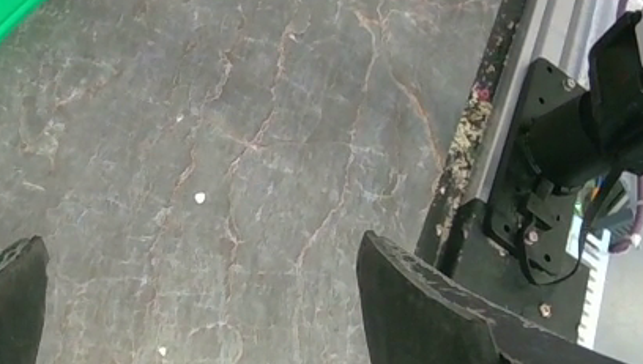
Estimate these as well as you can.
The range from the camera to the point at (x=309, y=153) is 480 mm.
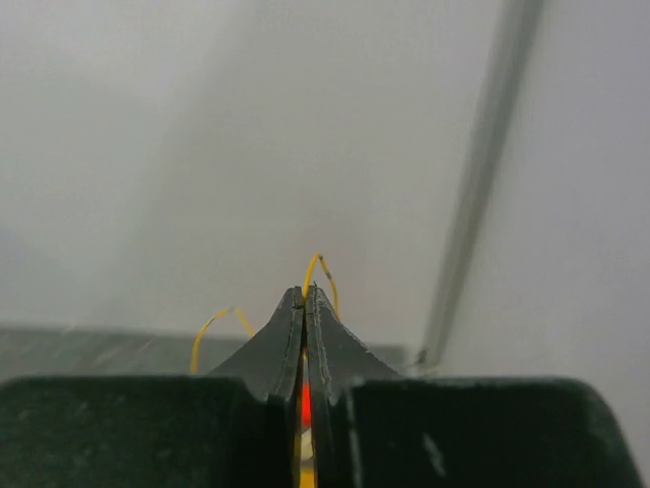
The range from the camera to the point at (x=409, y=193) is 558 mm.
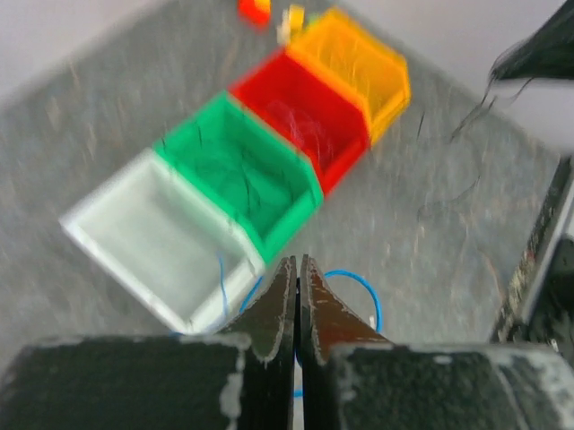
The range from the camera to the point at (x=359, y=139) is 544 mm.
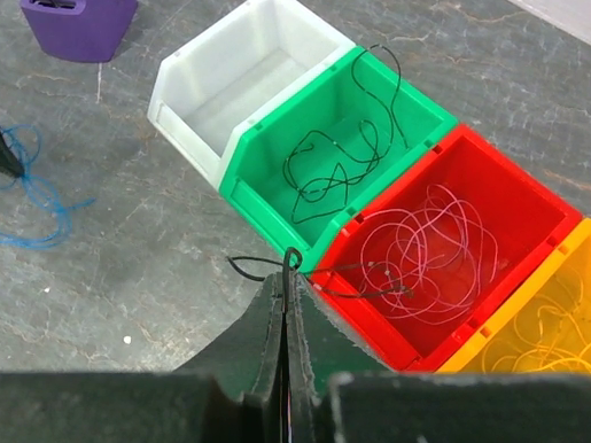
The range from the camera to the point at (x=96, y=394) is 33 mm.
